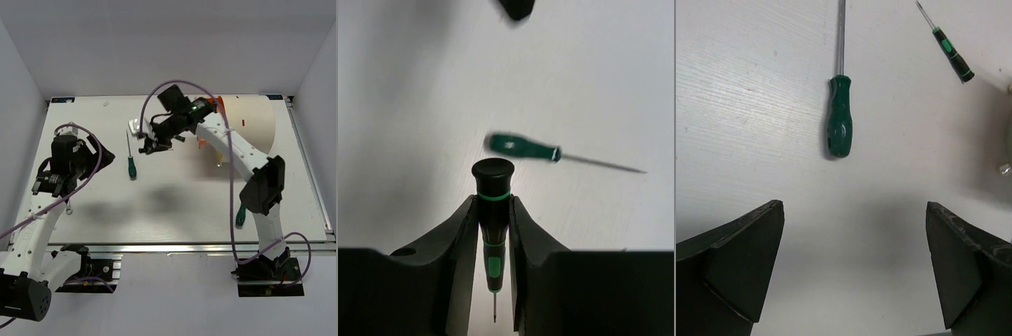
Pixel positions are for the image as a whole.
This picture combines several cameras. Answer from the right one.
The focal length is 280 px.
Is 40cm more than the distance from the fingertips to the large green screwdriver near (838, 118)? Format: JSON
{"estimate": true}

